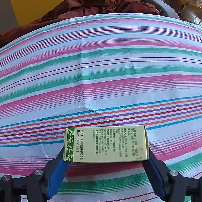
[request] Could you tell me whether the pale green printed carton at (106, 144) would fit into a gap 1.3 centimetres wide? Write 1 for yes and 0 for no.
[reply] 0
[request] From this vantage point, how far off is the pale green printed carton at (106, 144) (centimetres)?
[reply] About 9.6 centimetres
